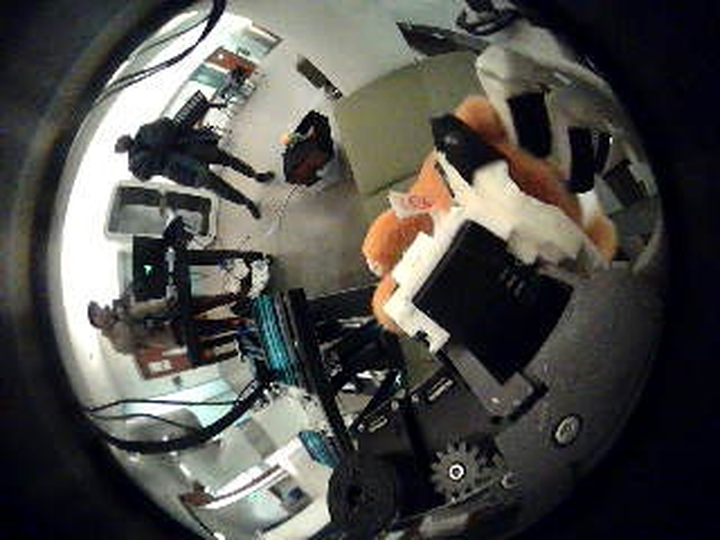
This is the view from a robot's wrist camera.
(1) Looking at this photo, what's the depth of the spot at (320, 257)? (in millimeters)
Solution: 1301 mm
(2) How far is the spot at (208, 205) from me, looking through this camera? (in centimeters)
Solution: 257.6 cm
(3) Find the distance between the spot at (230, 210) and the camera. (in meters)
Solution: 2.288 m
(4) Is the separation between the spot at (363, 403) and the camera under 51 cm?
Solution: Nope
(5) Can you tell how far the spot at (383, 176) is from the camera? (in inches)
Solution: 21.1 in
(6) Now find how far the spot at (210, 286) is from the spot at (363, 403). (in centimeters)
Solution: 313.1 cm
